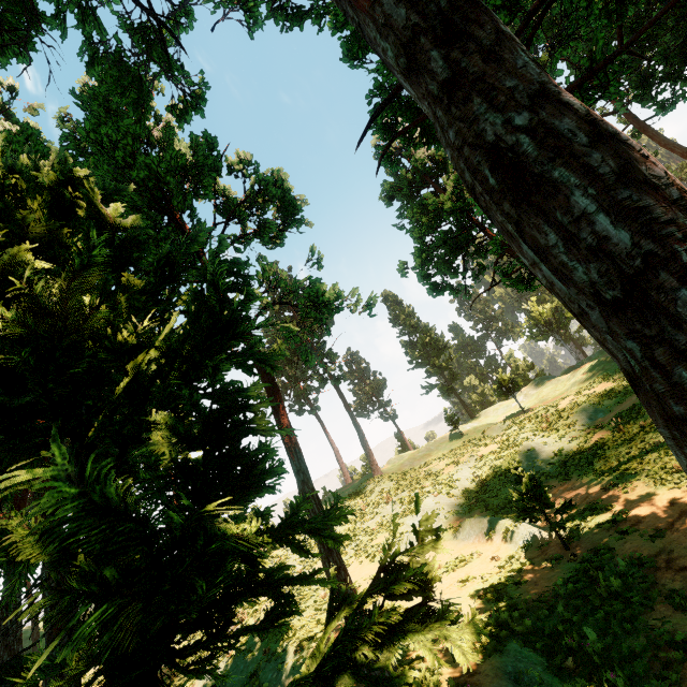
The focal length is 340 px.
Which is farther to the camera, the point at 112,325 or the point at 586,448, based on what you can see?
the point at 586,448

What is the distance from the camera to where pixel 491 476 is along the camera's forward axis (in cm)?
2331

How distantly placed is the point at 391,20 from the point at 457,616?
6351 millimetres

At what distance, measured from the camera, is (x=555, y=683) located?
755 cm

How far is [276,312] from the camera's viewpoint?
45.0 metres

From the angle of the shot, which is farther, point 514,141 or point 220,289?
point 220,289

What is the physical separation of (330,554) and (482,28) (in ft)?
36.1

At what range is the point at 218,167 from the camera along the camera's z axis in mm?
11023

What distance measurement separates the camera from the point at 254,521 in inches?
64.5

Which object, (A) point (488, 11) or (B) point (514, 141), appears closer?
(B) point (514, 141)

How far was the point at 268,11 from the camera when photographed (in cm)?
830

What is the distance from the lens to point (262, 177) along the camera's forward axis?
36.3 feet

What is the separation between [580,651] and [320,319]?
10209 millimetres

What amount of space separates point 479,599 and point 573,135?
14.4 meters

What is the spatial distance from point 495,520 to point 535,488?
4.95 metres

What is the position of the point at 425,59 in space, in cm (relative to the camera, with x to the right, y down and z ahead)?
(56, -195, 236)

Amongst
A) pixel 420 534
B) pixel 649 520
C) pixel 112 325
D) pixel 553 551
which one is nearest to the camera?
pixel 112 325

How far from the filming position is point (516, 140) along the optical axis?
2.04m

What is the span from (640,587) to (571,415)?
18.5m

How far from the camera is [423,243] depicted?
1889cm

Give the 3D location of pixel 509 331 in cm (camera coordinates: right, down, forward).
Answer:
(3178, -237, 6581)

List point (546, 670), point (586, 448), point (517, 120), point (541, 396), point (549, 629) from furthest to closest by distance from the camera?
point (541, 396), point (586, 448), point (549, 629), point (546, 670), point (517, 120)

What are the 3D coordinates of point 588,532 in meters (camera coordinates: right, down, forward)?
(9.18, 7.09, 12.85)
